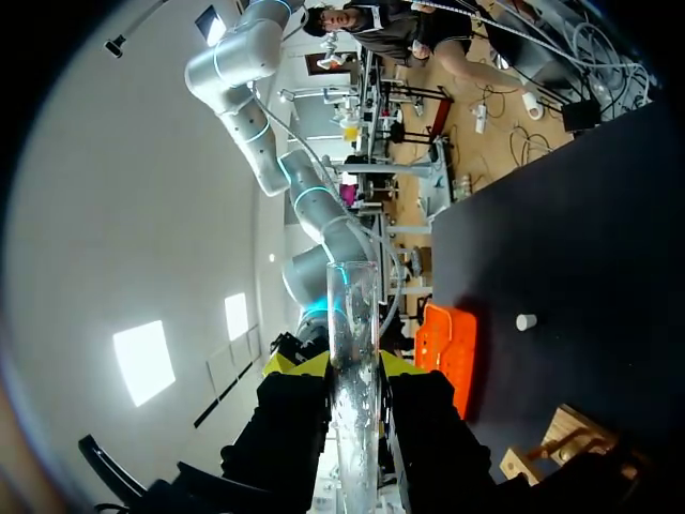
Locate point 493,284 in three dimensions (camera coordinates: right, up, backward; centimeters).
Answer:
(24.4, -2.8, -34.3)

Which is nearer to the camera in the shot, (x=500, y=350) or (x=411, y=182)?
(x=500, y=350)

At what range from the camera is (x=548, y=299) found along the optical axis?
209 mm

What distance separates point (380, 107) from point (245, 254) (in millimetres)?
2903

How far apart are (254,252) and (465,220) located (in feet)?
12.380

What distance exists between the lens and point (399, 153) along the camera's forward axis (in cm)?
379.9

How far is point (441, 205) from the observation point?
77.98 inches

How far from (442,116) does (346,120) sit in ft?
7.581

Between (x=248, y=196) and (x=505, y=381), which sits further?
(x=248, y=196)

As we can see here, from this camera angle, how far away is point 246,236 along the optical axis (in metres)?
3.424

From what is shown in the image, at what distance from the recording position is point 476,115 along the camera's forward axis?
1269mm

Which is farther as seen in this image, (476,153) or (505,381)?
(476,153)

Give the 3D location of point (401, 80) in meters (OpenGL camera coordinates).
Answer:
(0.808, 3.167, -2.804)

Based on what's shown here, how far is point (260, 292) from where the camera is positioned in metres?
3.696

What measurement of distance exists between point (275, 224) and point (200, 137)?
112.19 inches

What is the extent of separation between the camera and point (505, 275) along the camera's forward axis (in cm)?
30.8

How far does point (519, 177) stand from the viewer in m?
0.250

